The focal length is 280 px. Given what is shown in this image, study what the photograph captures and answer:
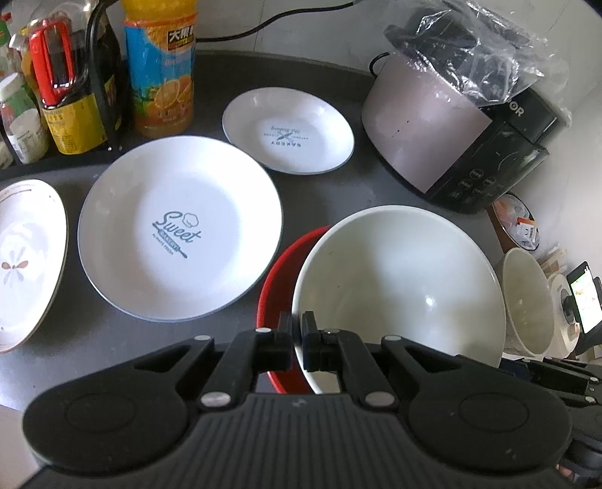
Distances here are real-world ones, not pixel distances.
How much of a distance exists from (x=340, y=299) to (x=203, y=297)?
0.12 meters

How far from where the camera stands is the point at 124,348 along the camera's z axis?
0.677 feet

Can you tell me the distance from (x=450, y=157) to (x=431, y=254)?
0.551ft

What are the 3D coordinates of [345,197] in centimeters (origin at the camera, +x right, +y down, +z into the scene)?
(5.9, -6.7, 34.5)

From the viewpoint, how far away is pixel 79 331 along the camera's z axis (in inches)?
7.76

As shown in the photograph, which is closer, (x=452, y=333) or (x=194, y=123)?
(x=452, y=333)

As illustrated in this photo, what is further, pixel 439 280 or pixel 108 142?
pixel 108 142

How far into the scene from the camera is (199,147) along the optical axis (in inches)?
11.05

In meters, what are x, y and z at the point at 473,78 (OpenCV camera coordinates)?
(0.164, -0.163, 0.186)

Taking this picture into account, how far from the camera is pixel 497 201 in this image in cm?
69.3

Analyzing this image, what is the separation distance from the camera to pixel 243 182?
0.28 m

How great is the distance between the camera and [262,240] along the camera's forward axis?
262 mm

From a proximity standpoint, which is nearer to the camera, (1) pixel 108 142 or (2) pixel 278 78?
(1) pixel 108 142

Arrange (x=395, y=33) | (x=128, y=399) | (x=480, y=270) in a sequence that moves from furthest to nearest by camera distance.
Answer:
1. (x=395, y=33)
2. (x=480, y=270)
3. (x=128, y=399)

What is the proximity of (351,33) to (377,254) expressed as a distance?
16.03 inches

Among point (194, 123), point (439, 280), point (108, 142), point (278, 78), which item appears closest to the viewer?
point (439, 280)

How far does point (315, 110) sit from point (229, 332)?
324 millimetres

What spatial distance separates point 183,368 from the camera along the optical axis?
0.07 m

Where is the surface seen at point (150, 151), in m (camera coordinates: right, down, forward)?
(-0.164, -0.110, 0.262)

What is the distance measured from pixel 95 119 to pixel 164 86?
0.292 feet

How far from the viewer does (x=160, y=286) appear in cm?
23.5

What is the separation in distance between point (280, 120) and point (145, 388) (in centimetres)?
38.0

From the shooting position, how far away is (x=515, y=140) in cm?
21.7
